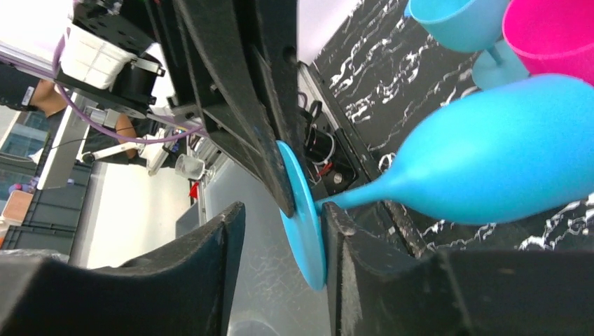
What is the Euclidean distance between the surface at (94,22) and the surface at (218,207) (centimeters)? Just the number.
72.0
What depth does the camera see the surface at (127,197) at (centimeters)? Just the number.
244.2
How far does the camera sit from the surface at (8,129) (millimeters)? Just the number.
2577
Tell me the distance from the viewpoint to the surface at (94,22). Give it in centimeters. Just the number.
23.8
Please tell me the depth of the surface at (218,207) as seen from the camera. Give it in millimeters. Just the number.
916
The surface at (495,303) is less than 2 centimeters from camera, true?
no
